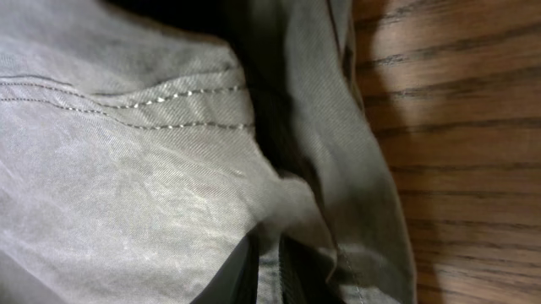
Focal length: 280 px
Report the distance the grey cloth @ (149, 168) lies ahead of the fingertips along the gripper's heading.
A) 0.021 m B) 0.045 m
A) 0.021 m
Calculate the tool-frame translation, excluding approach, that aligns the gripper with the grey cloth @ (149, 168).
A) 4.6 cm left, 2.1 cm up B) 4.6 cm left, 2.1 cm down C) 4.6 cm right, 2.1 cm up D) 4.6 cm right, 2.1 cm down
A) 4.6 cm left, 2.1 cm up
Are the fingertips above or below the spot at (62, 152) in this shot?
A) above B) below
B) below
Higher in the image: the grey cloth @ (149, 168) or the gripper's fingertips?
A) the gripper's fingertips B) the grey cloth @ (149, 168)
B) the grey cloth @ (149, 168)
